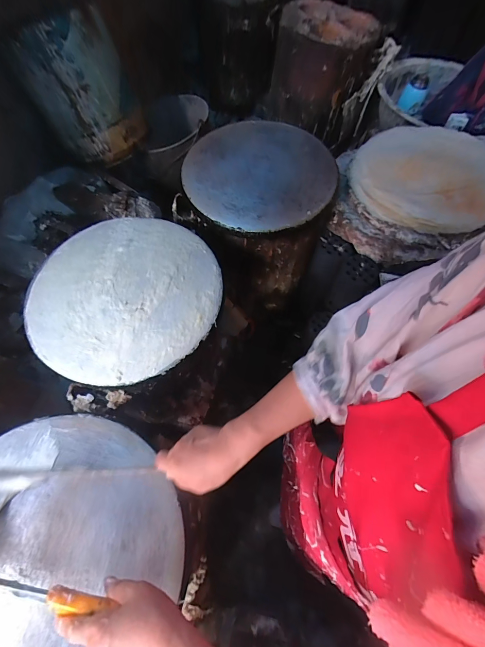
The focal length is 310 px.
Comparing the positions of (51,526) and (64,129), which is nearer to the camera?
(51,526)

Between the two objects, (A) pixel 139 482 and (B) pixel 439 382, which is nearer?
(B) pixel 439 382

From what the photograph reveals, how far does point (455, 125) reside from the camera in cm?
116.9

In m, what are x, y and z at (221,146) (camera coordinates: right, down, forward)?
(-0.052, -0.442, 0.772)

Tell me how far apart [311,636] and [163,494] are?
595 mm

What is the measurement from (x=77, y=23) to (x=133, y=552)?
1078 mm

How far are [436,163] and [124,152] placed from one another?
0.872 metres

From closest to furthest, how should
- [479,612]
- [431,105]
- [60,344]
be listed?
[479,612], [60,344], [431,105]

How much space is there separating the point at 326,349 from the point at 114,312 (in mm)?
398

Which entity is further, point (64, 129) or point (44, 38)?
point (64, 129)

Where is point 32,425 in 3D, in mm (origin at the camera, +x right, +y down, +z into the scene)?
(-339, 164, 500)

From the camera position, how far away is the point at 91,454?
471 millimetres

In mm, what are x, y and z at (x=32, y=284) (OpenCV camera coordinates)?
(-425, -79, 626)

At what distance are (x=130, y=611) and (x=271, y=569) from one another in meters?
1.047

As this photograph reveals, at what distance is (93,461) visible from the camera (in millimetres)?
466

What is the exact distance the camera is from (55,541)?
1.382ft

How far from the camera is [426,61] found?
126.6cm

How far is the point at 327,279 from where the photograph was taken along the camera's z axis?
3.060 feet

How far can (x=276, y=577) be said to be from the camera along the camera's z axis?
112.3 centimetres

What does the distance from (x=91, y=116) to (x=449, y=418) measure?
1.043m

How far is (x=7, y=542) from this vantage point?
1.370ft

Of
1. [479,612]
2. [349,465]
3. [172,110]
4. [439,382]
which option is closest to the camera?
[479,612]

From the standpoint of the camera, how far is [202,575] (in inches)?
28.34
